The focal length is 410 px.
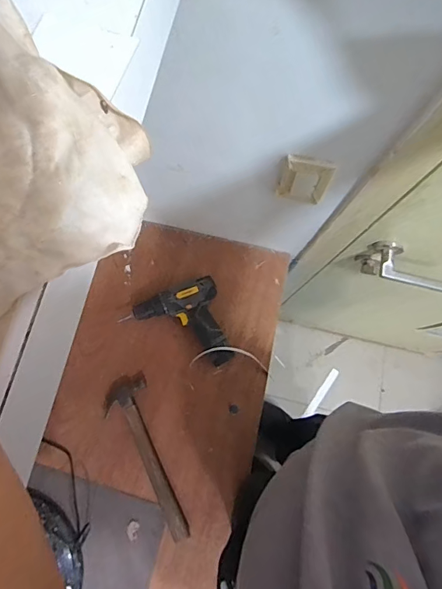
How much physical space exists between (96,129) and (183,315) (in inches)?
28.96

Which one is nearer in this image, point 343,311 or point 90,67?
point 90,67

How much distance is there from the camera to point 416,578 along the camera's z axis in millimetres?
234

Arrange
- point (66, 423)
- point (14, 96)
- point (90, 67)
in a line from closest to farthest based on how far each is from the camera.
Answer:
point (14, 96) < point (90, 67) < point (66, 423)

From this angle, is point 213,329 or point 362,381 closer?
point 213,329

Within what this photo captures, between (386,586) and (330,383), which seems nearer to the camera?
(386,586)

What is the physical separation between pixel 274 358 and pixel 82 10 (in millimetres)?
1689

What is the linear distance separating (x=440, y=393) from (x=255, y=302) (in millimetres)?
1239

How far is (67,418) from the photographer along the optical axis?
89.0cm

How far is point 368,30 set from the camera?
369 millimetres

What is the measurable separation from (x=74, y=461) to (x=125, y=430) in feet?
0.401

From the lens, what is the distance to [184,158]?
2.153ft

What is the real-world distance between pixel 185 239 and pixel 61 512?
63.1 cm

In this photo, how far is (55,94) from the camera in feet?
0.594

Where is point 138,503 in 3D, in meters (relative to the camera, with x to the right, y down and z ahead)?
(-0.173, 0.425, 0.879)

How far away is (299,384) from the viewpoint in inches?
71.63

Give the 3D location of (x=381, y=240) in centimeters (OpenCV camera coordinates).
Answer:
(30.5, -10.7, 82.2)

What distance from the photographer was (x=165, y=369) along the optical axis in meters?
0.915

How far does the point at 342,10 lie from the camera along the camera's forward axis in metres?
0.353

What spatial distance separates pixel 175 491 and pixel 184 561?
0.126m

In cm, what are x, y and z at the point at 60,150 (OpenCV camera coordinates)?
(-7.5, -6.8, 18.3)

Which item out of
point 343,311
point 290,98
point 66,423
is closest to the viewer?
point 290,98

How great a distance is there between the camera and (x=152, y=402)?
904 millimetres
